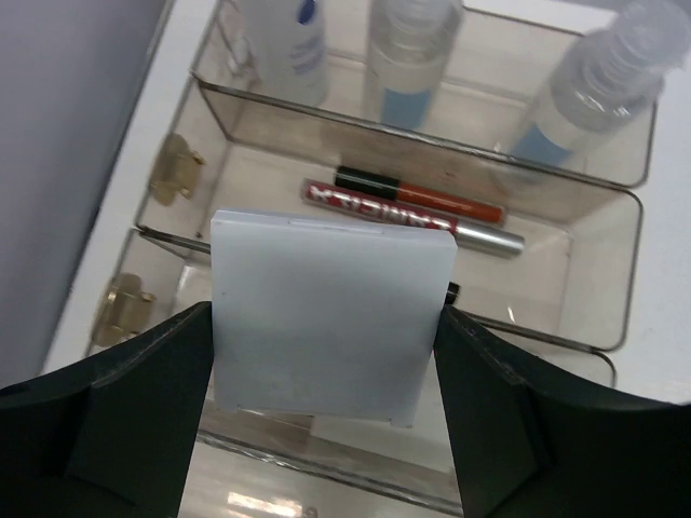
Question: Tell me how far into the scene point (x=293, y=139) sits, measured from the camera. In inches, please. Round it. Digits only.
Answer: 10

Question: Which has more distance from the camera: the organizer tray located at (x=632, y=178) or point (x=261, y=84)?
Answer: point (x=261, y=84)

Question: Find the depth of point (x=455, y=205). In inches, please. Round it. Digits only.
Answer: 10

Question: How far from the camera would you say point (x=129, y=153) is (inches)? Round it. Digits only.
Answer: 11

Question: I need the depth offset of point (x=486, y=323) relative to point (x=22, y=422), please. In inches, please. Round it. Digits only.
Answer: 6

Question: What is the distance between the camera and point (x=450, y=133) (inches)? Round it. Digits only.
Answer: 11

